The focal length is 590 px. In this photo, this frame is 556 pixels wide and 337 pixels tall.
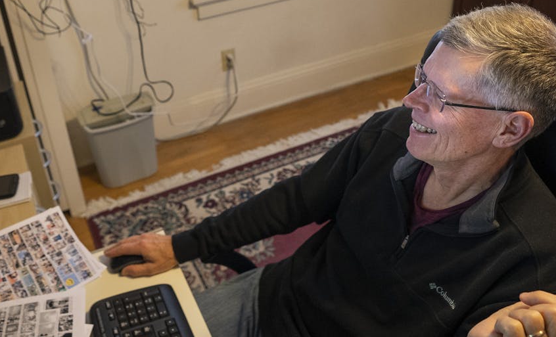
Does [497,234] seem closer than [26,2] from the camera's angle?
Yes

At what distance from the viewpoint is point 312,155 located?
2.79 meters

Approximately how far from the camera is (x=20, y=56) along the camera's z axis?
208cm

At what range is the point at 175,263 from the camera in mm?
1211

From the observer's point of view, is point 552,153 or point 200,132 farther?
point 200,132

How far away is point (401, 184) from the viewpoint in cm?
114

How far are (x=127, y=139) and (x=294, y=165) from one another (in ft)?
2.48

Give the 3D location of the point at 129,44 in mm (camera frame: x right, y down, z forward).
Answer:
(-667, -554, 2638)

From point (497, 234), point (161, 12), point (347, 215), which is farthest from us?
point (161, 12)

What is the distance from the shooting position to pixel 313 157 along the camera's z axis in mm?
2773

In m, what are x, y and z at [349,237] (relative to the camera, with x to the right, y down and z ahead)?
(0.14, 0.14, 1.21)

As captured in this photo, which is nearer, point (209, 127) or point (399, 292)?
point (399, 292)

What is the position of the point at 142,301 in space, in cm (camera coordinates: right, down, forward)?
(-25, 25, 107)

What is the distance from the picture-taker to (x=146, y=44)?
2680 millimetres

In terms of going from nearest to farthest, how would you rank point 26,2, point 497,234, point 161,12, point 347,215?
point 497,234 < point 347,215 < point 26,2 < point 161,12

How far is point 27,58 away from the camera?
6.83ft

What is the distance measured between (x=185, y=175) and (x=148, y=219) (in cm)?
34

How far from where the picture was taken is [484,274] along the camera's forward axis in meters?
0.98

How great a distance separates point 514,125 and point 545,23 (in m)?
0.18

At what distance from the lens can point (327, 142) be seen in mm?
2870

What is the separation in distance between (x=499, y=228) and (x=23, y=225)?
0.92 meters

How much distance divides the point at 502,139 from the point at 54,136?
172 centimetres

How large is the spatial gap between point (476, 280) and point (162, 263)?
59cm
